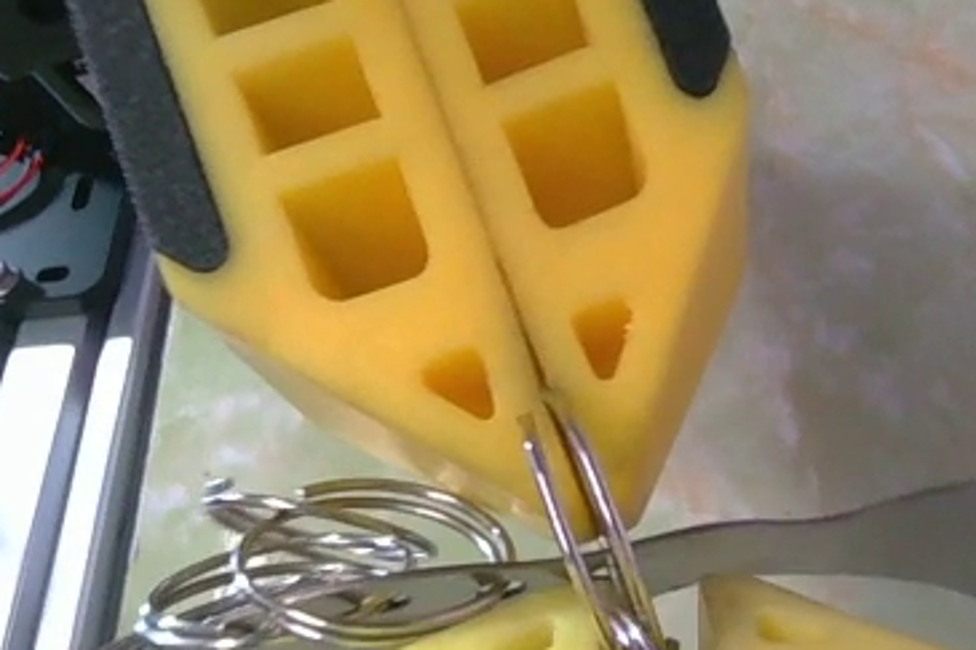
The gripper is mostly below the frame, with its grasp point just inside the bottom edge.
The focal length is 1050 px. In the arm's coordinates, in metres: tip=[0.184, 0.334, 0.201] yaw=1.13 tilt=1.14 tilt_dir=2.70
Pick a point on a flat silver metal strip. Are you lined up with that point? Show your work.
Flat silver metal strip: pixel (955, 549)
Spot straight below the gripper: below the image
Offset right in the image ~ 0.088 m
Offset up in the image ~ 0.089 m
Image right, in the arm's axes = (cos(yaw), sin(yaw)) = (cos(1.13), sin(1.13)) = (0.427, 0.904)
Image up, in the arm's axes = (-sin(yaw), cos(yaw)) = (-0.904, 0.427)
Move = offset right * image right + offset up * image up = 0.088 * (0.427, 0.904) + 0.089 * (-0.904, 0.427) = (-0.043, 0.118) m
Target = tip + move = (0.184, 0.334) + (-0.043, 0.118) = (0.141, 0.452) m
Length of the move = sqrt((-0.043)**2 + 0.118**2) = 0.126 m
Lined up (within 0.02 m)? 0.126 >= 0.02, so no
